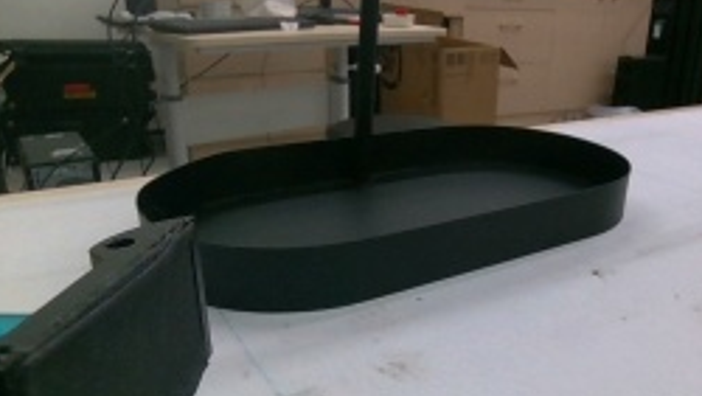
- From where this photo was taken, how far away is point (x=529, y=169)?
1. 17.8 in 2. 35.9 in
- 1. 17.8 in
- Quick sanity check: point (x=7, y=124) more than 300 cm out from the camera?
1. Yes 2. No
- 2. No
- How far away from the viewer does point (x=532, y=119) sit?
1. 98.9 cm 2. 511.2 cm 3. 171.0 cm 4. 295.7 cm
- 4. 295.7 cm
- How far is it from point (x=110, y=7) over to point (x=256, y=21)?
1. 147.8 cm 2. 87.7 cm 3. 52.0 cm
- 1. 147.8 cm
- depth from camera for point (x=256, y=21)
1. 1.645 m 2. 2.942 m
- 1. 1.645 m
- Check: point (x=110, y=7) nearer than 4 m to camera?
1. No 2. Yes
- 2. Yes
